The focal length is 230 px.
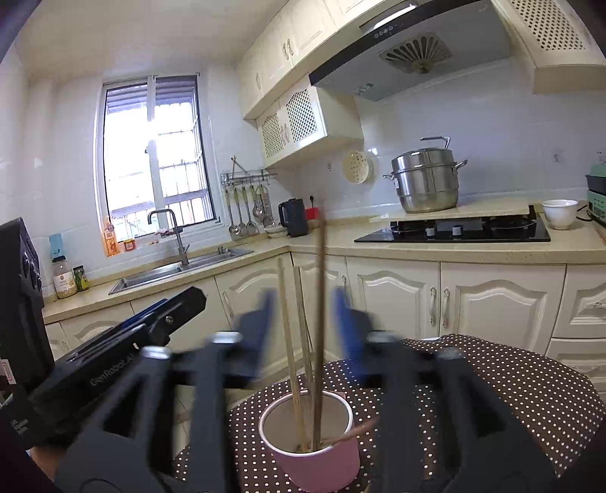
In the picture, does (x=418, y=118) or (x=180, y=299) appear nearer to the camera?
(x=180, y=299)

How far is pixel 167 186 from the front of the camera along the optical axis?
58.39 inches

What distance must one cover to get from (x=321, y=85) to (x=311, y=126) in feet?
1.115

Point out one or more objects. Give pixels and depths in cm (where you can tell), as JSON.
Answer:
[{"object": "pink cup", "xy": [322, 465]}, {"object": "white bowl", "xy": [559, 213]}, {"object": "brown polka-dot tablecloth", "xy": [492, 379]}, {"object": "steel steamer pot", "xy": [426, 182], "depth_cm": 78.6}]

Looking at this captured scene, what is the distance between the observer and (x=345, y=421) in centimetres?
14.7

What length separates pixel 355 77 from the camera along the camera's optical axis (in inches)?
35.92

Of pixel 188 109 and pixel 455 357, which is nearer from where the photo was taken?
pixel 455 357

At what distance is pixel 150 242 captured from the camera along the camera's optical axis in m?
1.331

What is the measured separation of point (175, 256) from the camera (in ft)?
4.589

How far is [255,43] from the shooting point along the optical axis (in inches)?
51.66

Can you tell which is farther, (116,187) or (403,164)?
(116,187)

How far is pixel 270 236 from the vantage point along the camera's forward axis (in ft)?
5.556

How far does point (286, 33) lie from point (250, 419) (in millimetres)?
1688

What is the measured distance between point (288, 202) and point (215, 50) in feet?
4.659

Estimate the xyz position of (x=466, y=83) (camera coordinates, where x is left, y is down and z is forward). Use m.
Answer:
(-0.794, -0.734, 0.751)

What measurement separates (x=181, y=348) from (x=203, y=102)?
1.749 metres

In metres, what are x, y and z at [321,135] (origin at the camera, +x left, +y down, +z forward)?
(-0.100, -0.553, 1.222)

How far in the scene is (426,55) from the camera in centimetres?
67.7
